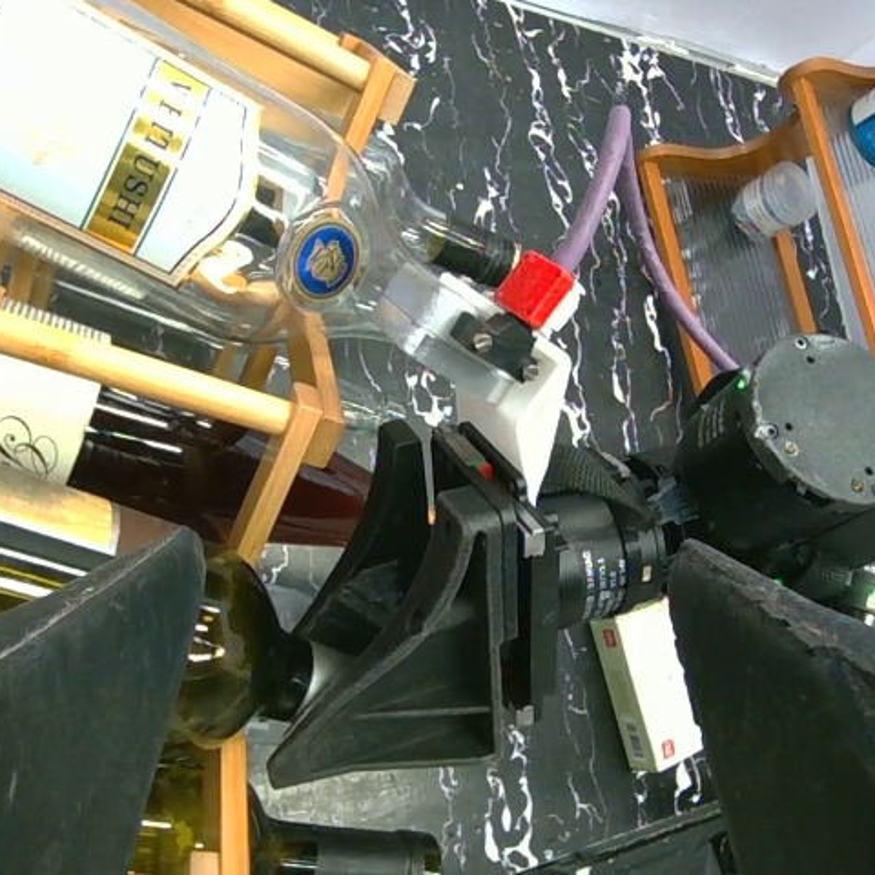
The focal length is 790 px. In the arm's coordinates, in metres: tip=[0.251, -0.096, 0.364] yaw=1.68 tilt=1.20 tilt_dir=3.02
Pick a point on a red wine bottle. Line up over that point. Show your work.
Red wine bottle: at (31, 429)
Spot straight below the gripper: (237, 588)
Error right in the picture ≈ -0.064 m
Error up in the picture ≈ 0.055 m
Picture right, in the arm's axes = (cos(yaw), sin(yaw)) = (cos(1.68), sin(1.68)) = (-0.109, 0.994)
Picture up, in the arm's axes = (-sin(yaw), cos(yaw)) = (-0.994, -0.109)
Move = error right · picture right + error up · picture up = -0.064 · (-0.109, 0.994) + 0.055 · (-0.994, -0.109) = (-0.048, -0.070) m
New position = tip + move = (0.251, -0.096) + (-0.048, -0.070) = (0.203, -0.166) m
Length of the move = √((-0.048)² + (-0.070)²) = 0.085 m
Lined up already (within 0.02 m)? 0.085 ≥ 0.02, so no
